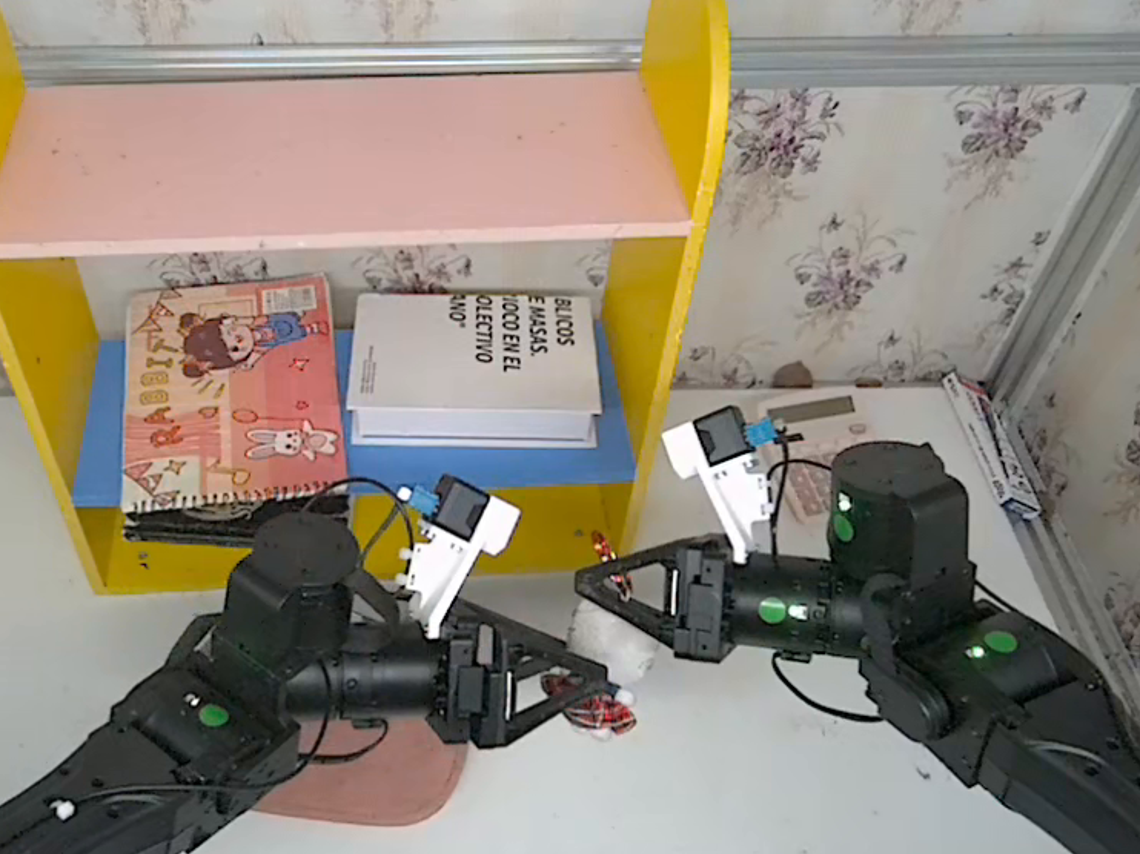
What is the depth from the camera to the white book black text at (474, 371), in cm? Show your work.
Edges: (351, 371), (598, 371)
Real size ≈ 21.9 cm
Apparent size = 598 − 351 = 247 px
Focal length ≈ 1120 px
Distance = focal length × real size / apparent size = 1120 × 21.9 / 247 = 99.3 cm
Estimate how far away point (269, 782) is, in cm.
59.5
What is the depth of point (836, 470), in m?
0.608
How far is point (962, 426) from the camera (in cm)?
120.1
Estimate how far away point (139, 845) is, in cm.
52.8
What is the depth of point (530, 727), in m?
0.636
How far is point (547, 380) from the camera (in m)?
0.991
